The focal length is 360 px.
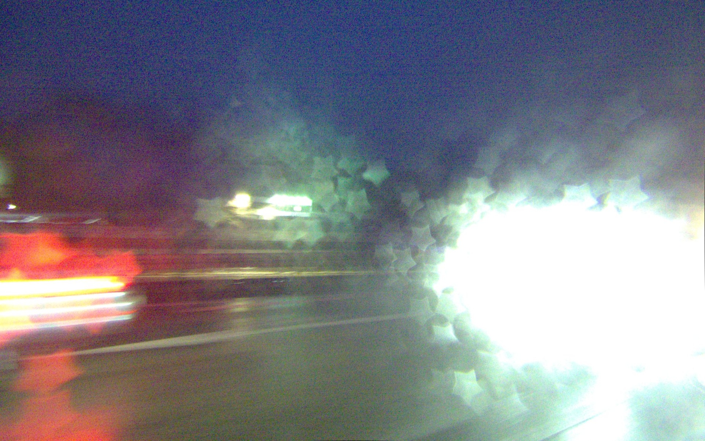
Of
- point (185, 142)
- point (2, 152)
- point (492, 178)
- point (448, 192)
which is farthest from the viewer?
point (492, 178)

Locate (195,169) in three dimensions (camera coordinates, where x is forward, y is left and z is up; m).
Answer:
(22.55, 9.94, 3.24)

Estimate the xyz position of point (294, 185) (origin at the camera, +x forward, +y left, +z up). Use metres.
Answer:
(26.29, 4.42, 2.63)

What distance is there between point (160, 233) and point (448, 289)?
37429 mm

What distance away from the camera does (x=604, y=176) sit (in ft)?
77.1

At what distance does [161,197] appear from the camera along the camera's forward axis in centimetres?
2432

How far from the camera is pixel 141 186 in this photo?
73.2 ft

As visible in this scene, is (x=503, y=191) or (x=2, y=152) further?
(x=503, y=191)

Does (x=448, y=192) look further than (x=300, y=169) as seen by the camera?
Yes

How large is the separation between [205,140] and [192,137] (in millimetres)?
1016

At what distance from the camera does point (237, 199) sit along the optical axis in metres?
34.5

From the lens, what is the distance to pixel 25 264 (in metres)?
3.45

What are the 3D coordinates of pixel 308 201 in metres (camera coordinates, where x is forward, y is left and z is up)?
(27.32, 3.52, 1.56)

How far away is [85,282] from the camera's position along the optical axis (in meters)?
3.65

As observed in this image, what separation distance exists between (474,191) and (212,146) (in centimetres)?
2337

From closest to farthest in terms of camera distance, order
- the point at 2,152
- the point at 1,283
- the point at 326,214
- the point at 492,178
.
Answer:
the point at 1,283 → the point at 2,152 → the point at 326,214 → the point at 492,178

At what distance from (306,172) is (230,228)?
1834 centimetres

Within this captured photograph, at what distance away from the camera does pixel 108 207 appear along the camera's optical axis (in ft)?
68.9

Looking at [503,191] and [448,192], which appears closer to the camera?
[448,192]

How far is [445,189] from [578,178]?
99.1ft

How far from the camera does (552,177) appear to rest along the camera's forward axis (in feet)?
18.4

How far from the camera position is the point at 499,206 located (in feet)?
178

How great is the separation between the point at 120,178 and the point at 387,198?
18.9 m
